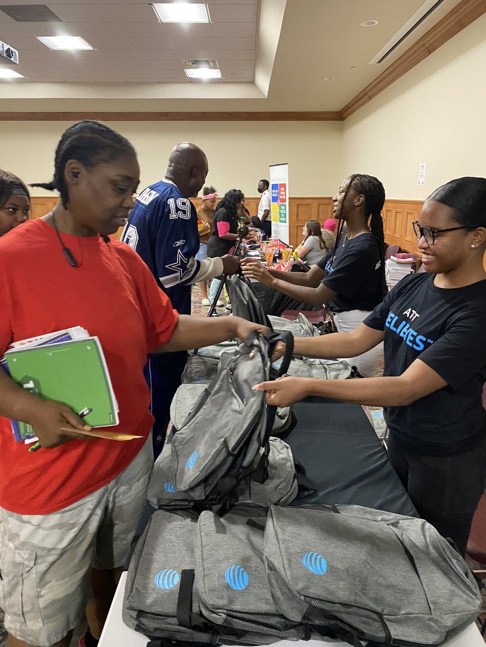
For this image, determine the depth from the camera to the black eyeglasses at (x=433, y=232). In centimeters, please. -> About 132.5 cm
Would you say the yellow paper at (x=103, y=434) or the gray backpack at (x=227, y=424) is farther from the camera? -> The gray backpack
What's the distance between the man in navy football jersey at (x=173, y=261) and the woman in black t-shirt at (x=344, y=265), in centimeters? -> About 75.1 cm
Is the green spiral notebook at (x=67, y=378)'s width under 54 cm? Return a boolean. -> True
